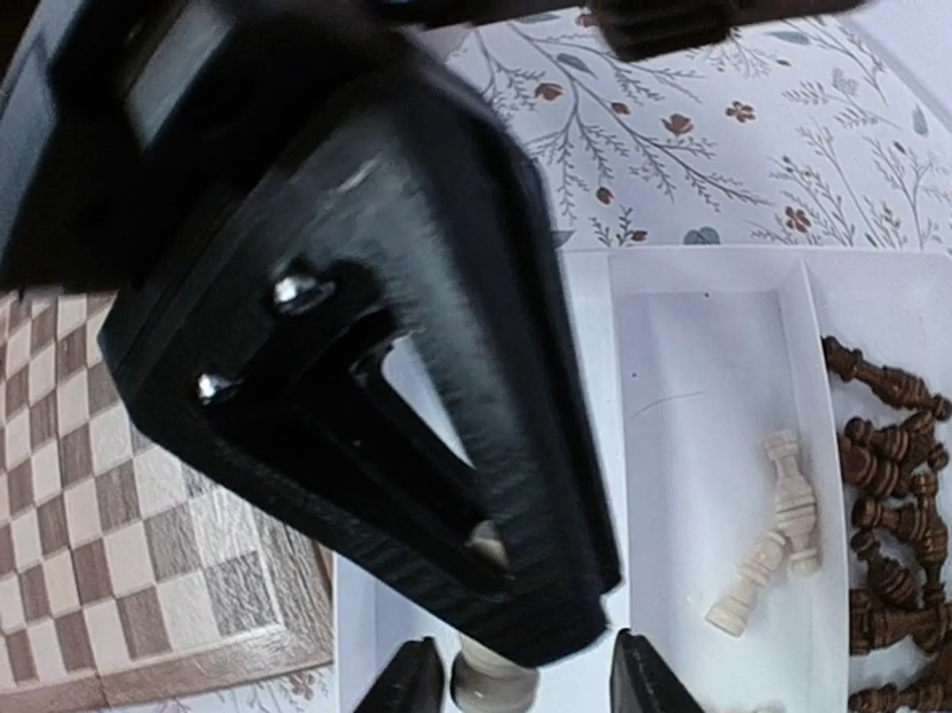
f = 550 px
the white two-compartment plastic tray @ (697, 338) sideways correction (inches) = right by 3.0
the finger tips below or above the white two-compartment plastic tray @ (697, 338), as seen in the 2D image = below
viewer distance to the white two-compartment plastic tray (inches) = 8.8
